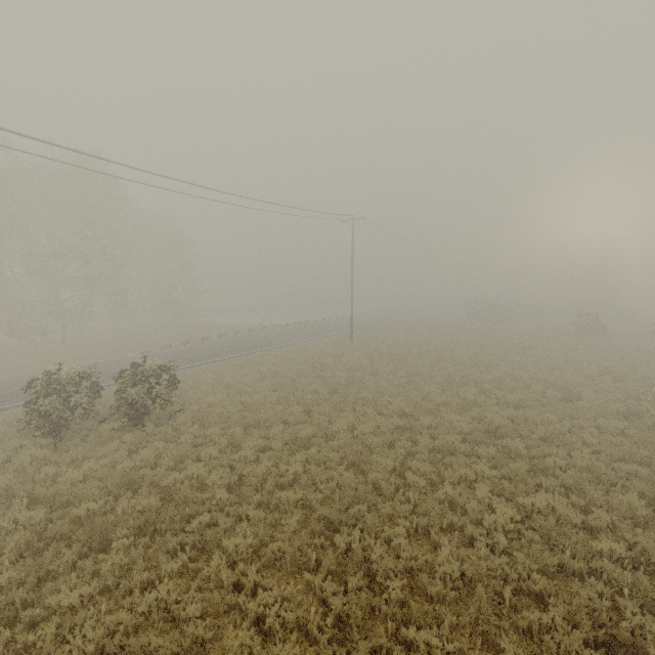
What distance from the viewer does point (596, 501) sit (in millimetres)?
8266

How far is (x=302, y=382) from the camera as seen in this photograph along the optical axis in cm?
1864

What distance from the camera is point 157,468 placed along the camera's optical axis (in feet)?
34.6

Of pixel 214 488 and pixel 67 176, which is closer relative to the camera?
pixel 214 488

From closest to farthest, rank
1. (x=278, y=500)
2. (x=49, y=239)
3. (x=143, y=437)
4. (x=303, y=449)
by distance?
(x=278, y=500)
(x=303, y=449)
(x=143, y=437)
(x=49, y=239)

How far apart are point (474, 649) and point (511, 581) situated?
1.58 meters

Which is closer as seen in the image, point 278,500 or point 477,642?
point 477,642

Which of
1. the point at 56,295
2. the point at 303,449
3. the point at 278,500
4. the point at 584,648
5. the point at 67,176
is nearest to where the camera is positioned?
the point at 584,648

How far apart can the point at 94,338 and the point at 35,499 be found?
109 ft

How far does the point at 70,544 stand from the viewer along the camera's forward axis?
7621mm

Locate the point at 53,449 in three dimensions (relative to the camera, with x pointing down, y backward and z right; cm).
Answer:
(434, -1163, -972)

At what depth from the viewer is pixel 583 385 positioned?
59.2 feet

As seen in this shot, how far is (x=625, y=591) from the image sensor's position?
5883 millimetres

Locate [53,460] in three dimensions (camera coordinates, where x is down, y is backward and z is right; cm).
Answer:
(447, -1104, -923)

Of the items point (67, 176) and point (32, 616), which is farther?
point (67, 176)

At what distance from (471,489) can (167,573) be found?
7951mm

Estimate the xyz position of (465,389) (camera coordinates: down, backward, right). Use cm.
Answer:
(336, -1780, 748)

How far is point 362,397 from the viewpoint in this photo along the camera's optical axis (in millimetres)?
16750

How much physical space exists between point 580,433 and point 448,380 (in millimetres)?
6632

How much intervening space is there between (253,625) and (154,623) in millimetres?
2003

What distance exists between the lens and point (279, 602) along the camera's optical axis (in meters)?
5.75
